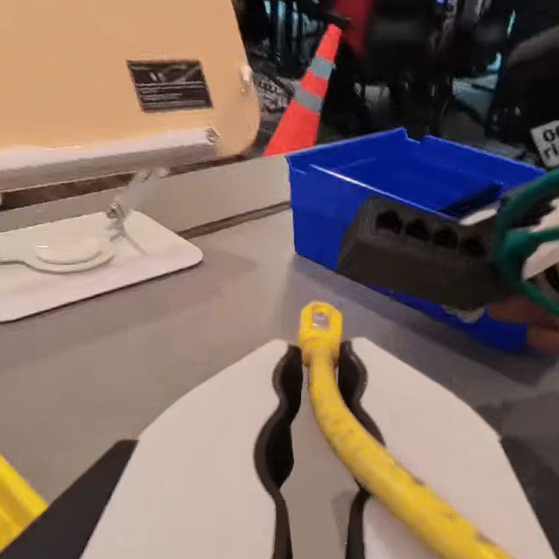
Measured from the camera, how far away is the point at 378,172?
0.703m

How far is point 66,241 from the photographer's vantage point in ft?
1.972

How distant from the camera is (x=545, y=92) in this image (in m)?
0.353

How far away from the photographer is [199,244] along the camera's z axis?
63.4cm

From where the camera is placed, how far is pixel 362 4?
3056mm

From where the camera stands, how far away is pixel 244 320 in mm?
501

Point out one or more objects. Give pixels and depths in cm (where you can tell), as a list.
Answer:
- switch (415, 249): 25.8 cm
- blue bin (381, 176)
- grey table (97, 373): 42.3 cm
- yellow ethernet cord (487, 543)
- white stand (69, 261): 55.9 cm
